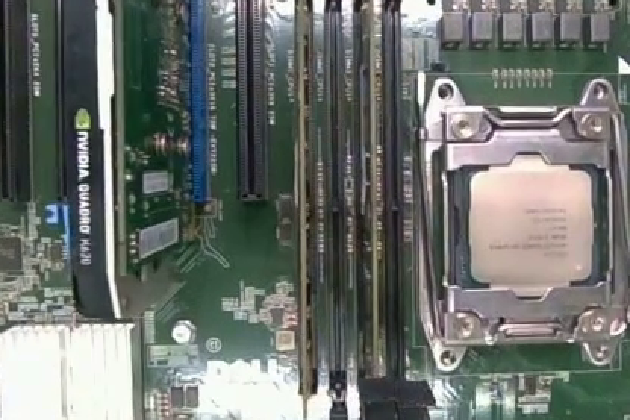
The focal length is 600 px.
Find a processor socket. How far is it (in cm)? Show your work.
Location: (527, 258)
Opposite edges: (527, 342), (529, 109)
Size in the image = √((529 − 527)² + (342 − 109)²) = 233 px
True size ≈ 8.2 cm
Distance = focal length × true size ÷ size in the image = 600 × 8.2 ÷ 233 = 21.1 cm
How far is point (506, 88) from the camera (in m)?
0.213
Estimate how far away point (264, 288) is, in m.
0.211
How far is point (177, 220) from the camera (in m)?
0.182
